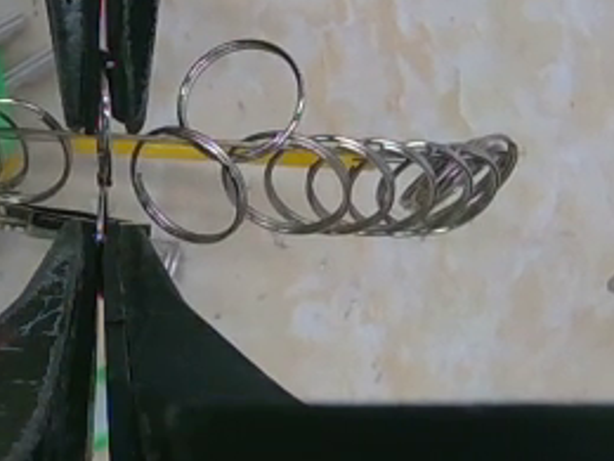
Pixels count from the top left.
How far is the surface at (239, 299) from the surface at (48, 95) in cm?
About 9.4 cm
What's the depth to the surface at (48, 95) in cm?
About 27.8 cm
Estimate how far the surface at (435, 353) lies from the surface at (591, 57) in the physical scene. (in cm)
About 14.3 cm
